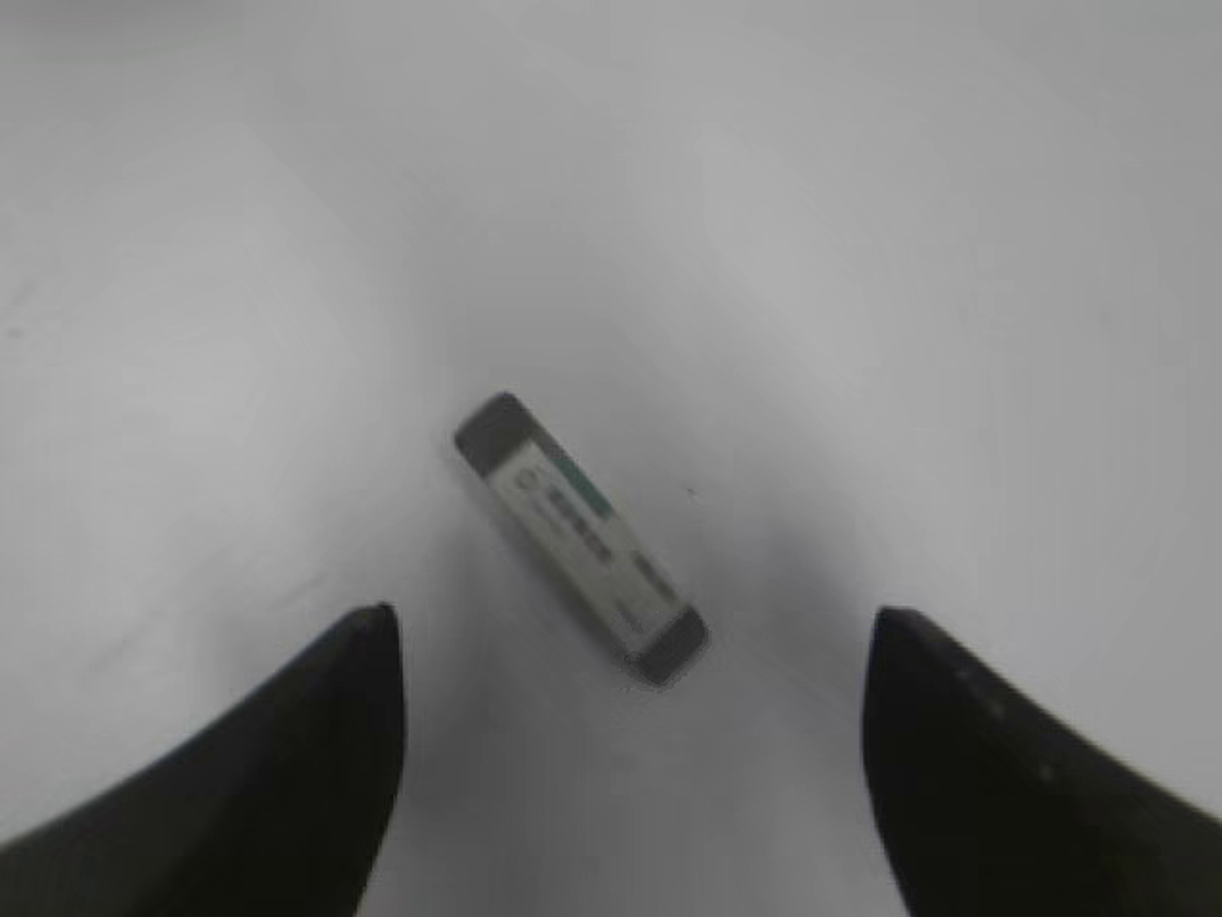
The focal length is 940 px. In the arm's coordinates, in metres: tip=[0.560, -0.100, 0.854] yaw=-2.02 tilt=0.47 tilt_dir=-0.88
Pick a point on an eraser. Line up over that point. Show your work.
Eraser: pixel (583, 537)
Spot straight below the gripper: (552, 619)
Offset right in the picture: about 0.004 m
Offset up in the picture: about 0.017 m
Picture right, in the arm's axes = (cos(yaw), sin(yaw)) = (cos(-2.02), sin(-2.02)) = (-0.434, -0.901)
Picture up, in the arm's axes = (-sin(yaw), cos(yaw)) = (0.901, -0.434)
Move = offset right * picture right + offset up * picture up = 0.004 * (-0.434, -0.901) + 0.017 * (0.901, -0.434) = (0.014, -0.011) m
Target = tip + move = (0.560, -0.100) + (0.014, -0.011) = (0.574, -0.111) m
Distance to move = sqrt(0.014^2 + (-0.011)^2) = 0.018 m
Lined up to begin with (within 0.02 m)? 0.018 < 0.02, so yes
